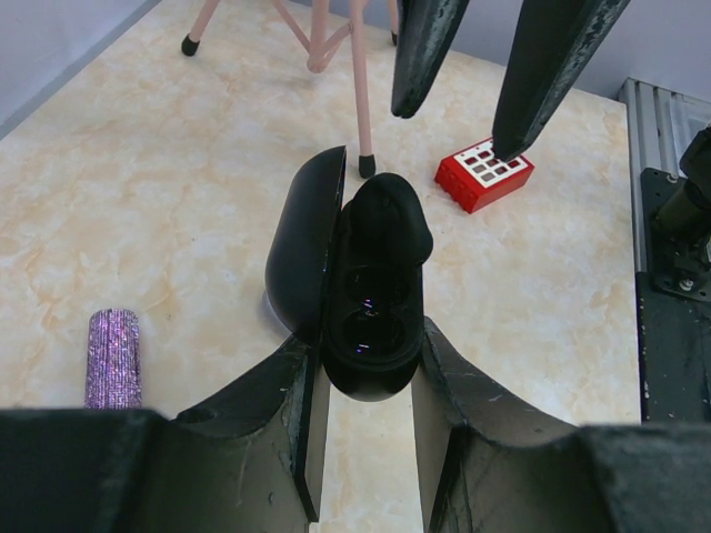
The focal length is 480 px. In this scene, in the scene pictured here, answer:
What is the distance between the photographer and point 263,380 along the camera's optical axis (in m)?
0.093

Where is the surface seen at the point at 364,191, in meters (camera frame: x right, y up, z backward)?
(0.003, 0.019, -0.124)

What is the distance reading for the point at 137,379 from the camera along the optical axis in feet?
1.234

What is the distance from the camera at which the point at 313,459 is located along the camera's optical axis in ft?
0.331

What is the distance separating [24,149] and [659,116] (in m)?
0.839

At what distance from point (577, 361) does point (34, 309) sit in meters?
0.498

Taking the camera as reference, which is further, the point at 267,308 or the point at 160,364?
the point at 267,308

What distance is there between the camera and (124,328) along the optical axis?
38.8 cm

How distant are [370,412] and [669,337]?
0.324 meters

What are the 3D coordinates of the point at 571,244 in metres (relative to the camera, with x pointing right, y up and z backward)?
(0.248, 0.025, -0.541)

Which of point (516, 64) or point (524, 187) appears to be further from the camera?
point (524, 187)

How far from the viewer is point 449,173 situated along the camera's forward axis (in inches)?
21.55

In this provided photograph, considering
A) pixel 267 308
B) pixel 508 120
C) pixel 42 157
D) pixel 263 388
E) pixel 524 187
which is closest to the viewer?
pixel 263 388

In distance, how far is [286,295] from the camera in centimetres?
10.0

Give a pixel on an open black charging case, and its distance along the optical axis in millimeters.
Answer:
(370, 289), 119 millimeters

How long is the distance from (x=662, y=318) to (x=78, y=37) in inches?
30.74

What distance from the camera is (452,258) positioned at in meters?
0.509

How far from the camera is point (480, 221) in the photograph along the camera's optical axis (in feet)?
1.787
